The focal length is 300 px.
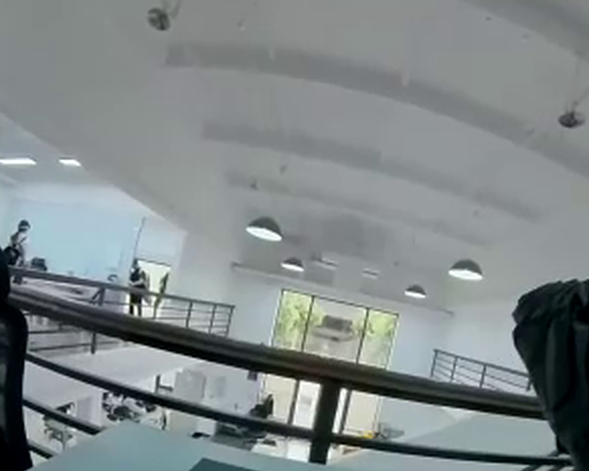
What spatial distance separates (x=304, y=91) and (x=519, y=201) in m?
3.351

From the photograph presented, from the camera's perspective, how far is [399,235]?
18.897 feet

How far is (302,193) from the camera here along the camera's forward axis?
5.803 meters

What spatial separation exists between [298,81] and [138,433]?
3.840m

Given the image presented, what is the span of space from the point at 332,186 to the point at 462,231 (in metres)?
2.486

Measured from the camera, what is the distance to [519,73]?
8.065ft

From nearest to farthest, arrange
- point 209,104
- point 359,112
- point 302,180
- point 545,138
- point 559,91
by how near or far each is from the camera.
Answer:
point 559,91 < point 545,138 < point 359,112 < point 209,104 < point 302,180

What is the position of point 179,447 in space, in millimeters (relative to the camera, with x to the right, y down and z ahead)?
(-315, 491, 634)

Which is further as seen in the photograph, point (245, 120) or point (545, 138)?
point (245, 120)

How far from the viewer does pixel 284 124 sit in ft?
14.592

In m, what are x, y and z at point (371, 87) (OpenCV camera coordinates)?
(0.789, -1.715, 3.468)

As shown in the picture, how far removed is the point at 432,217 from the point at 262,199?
10.405 ft

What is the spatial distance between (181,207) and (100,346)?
2391 mm

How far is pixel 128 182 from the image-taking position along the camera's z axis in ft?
12.883

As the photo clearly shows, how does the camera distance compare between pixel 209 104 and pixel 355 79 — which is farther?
pixel 209 104

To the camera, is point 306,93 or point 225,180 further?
point 225,180

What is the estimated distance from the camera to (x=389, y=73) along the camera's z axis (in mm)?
3209

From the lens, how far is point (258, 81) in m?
3.865

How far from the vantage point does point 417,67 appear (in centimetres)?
299.5

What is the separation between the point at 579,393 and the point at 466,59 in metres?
3.432

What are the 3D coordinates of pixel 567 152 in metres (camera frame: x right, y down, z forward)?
(3.087, -1.253, 2.851)

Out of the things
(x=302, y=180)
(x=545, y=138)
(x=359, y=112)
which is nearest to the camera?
(x=545, y=138)

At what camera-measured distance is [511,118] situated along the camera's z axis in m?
2.946
